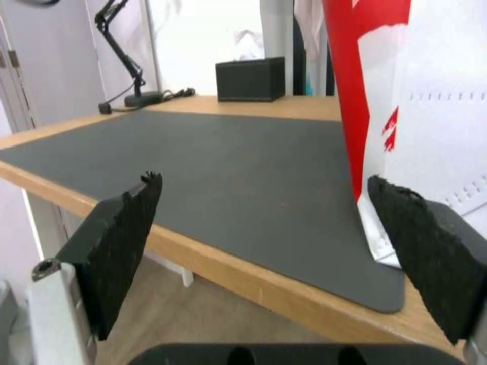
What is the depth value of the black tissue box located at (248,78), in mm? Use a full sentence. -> Measured from the camera, the black tissue box located at (248,78) is 784 mm away.
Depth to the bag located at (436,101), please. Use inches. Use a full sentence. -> The bag located at (436,101) lies at roughly 6.6 in from the camera.
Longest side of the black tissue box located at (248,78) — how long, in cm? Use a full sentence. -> In the real world, the longest dimension of the black tissue box located at (248,78) is about 22.7 cm.
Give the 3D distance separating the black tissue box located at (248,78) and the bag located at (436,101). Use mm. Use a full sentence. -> Measured point to point, the black tissue box located at (248,78) and the bag located at (436,101) are 659 mm apart.
